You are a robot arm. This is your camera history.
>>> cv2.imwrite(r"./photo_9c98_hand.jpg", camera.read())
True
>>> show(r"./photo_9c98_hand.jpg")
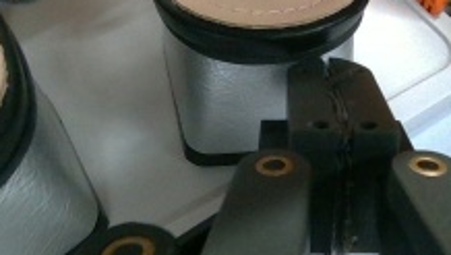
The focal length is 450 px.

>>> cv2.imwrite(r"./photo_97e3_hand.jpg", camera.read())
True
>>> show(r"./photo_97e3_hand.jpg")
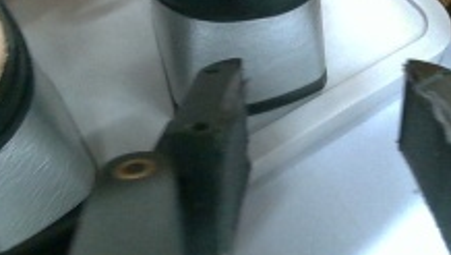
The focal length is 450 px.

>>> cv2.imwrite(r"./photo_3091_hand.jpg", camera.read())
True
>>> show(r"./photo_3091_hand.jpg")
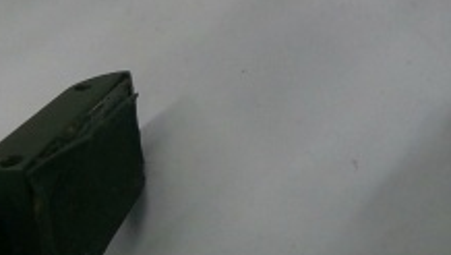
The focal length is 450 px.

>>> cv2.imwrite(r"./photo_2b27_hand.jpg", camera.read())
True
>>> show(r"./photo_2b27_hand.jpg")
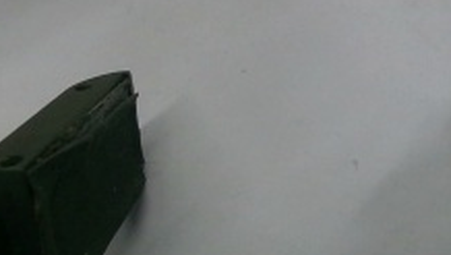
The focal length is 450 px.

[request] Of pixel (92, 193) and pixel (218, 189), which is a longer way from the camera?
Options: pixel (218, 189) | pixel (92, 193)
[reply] pixel (218, 189)
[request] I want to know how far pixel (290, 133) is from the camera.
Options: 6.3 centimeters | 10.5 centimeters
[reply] 10.5 centimeters
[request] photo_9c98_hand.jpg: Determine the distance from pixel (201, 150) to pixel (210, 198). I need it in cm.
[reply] 1.4 centimeters
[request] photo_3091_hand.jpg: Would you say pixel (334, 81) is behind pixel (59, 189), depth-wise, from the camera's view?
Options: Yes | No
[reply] Yes
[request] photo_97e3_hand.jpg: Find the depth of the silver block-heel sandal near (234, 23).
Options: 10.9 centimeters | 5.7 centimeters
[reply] 10.9 centimeters
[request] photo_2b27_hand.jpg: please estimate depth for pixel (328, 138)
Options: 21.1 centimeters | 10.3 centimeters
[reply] 10.3 centimeters
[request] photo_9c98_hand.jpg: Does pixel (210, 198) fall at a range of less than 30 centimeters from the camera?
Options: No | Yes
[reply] Yes
